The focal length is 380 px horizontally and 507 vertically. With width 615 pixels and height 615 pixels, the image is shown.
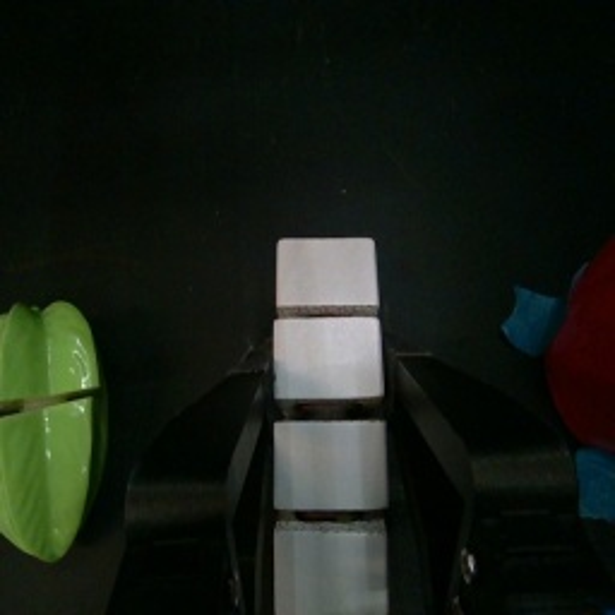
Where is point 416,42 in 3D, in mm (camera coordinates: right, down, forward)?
(59, -109, 206)

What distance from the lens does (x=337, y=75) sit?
0.658 ft

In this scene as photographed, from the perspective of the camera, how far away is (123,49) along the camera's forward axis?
0.679 ft

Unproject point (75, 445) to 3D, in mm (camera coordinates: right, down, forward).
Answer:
(-86, 39, 138)

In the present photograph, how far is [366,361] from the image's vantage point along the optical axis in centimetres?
11.7

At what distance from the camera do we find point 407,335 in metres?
0.164

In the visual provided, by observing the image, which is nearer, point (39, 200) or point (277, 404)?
point (277, 404)

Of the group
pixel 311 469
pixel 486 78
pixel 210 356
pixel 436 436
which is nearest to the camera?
pixel 436 436

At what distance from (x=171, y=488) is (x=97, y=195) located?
0.152m

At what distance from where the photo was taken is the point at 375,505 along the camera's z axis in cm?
10.6

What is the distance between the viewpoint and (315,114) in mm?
194

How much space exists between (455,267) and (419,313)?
0.96 inches

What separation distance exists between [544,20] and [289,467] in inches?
9.09

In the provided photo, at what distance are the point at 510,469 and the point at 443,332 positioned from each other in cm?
9.6

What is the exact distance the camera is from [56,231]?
0.587 feet

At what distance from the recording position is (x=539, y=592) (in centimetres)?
6.3

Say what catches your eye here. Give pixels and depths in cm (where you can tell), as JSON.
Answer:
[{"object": "sushi roll", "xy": [327, 385], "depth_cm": 11.5}, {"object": "starfruit", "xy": [49, 421], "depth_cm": 13.6}, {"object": "red-pink cup", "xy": [584, 325]}]

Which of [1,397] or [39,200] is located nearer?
[1,397]
